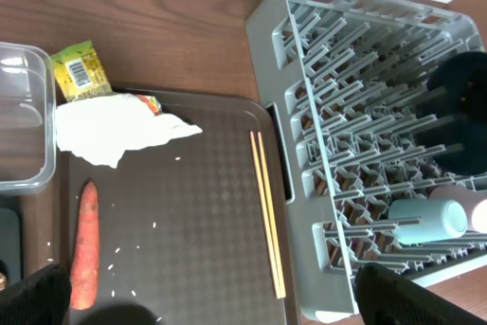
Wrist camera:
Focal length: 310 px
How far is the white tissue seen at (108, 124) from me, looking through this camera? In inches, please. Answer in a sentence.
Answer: The camera is separated from the white tissue seen at (108, 124) by 13.8 in.
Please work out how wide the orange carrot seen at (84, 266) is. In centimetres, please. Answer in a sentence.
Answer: To fit around the orange carrot seen at (84, 266), the fingers should spread 2.4 cm.
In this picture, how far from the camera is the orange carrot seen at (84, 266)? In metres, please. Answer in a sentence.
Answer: In this image, the depth of the orange carrot seen at (84, 266) is roughly 0.321 m.
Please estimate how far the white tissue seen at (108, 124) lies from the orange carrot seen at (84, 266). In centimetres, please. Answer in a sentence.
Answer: A string stretched from the white tissue seen at (108, 124) to the orange carrot seen at (84, 266) would measure 15.7 cm.
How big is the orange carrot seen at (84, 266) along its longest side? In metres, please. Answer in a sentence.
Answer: The length of the orange carrot seen at (84, 266) is about 0.135 m.
